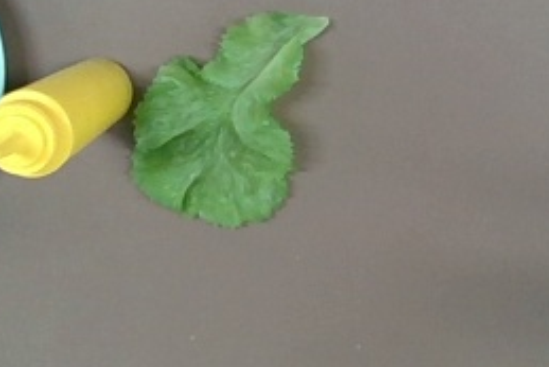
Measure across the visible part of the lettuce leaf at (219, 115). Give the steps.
True span ≈ 14.1 cm
Opposite edges: (196, 218), (242, 22)
Span in the image = √((242 − 196)² + (218 − 22)²) = 201 px
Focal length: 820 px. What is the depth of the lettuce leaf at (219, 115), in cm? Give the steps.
Depth = focal length × true span ÷ span in the image = 820 × 14.1 ÷ 201 = 57.5 cm
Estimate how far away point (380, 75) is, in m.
0.56
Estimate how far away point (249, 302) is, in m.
0.59
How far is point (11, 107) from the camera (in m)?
0.42
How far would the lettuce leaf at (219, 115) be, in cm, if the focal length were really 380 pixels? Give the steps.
Depth = focal length × true span ÷ span in the image = 380 × 14.1 ÷ 201 = 26.7 cm
